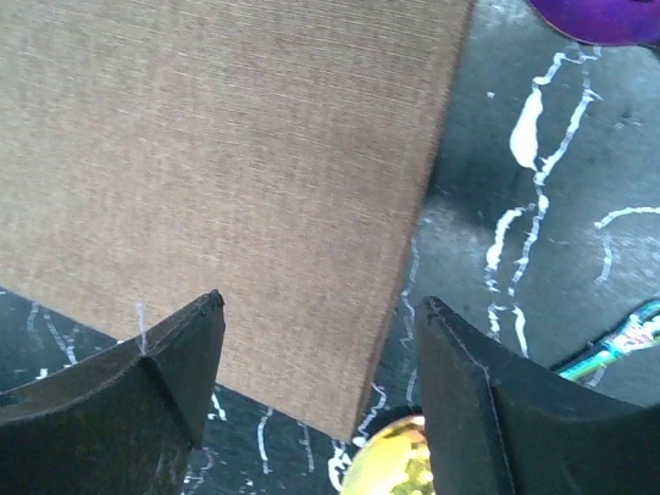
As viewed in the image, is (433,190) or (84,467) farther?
(433,190)

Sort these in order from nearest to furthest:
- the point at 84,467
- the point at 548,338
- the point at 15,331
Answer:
the point at 84,467
the point at 548,338
the point at 15,331

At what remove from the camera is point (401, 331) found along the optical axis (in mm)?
231

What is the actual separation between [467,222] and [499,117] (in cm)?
4.1

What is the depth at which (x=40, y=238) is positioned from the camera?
0.293 m

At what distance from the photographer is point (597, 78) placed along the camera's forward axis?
17.0 centimetres

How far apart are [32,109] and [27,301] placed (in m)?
0.120

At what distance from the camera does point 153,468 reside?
0.302 ft

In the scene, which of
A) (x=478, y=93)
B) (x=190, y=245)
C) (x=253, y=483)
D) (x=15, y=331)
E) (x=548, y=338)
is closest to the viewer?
(x=478, y=93)

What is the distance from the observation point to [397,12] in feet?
0.607

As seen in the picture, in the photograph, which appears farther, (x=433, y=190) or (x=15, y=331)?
(x=15, y=331)

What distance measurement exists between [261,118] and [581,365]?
0.162 metres

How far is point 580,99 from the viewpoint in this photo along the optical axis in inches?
6.86

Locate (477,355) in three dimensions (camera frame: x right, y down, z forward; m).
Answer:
(0.027, 0.020, 0.097)

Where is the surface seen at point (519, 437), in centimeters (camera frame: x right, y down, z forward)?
(2.3, 2.3, 6.4)

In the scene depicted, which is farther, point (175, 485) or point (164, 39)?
point (164, 39)

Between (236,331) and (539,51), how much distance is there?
181mm

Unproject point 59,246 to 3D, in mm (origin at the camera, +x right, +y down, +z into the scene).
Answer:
(-147, 0, 290)

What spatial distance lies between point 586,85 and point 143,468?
16.9cm

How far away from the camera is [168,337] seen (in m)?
0.111

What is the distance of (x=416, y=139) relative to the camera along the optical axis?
0.199 meters

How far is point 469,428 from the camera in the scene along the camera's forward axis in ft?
0.286

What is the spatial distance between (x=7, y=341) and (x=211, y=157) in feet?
0.699
